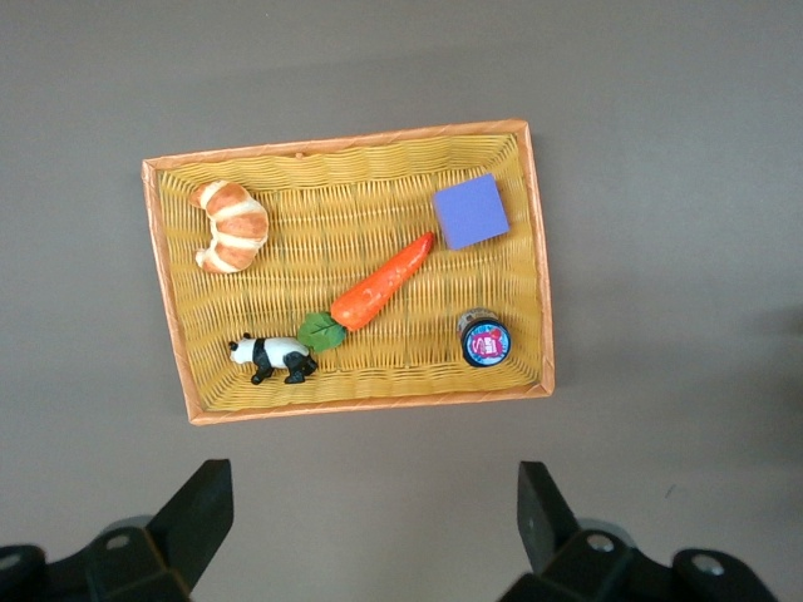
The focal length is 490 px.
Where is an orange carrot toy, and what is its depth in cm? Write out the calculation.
Pixel: (358, 306)
Opposite edges: (303, 343), (426, 258)
Apparent size = √((426 - 303)² + (343 - 258)²) = 150 px
Actual size ≈ 16.0 cm
Distance = focal length × actual size / apparent size = 490 × 16.0 / 150 = 52.3 cm
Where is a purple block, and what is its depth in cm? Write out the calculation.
Pixel: (469, 210)
Opposite edges: (440, 223), (501, 201)
Apparent size = √((501 - 440)² + (223 - 201)²) = 65 px
Actual size ≈ 6.3 cm
Distance = focal length × actual size / apparent size = 490 × 6.3 / 65 = 47.5 cm
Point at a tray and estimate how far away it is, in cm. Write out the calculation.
Pixel: (346, 201)
Opposite edges: (164, 296), (545, 255)
Apparent size = √((545 - 164)² + (296 - 255)²) = 383 px
Actual size ≈ 39.8 cm
Distance = focal length × actual size / apparent size = 490 × 39.8 / 383 = 50.9 cm
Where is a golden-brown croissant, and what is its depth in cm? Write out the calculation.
Pixel: (239, 218)
Opposite edges: (225, 181), (235, 271)
Apparent size = √((235 - 225)² + (271 - 181)²) = 91 px
Actual size ≈ 9.4 cm
Distance = focal length × actual size / apparent size = 490 × 9.4 / 91 = 50.6 cm
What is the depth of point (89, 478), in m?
0.599
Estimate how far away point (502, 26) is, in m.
0.523
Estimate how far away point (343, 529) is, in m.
0.601
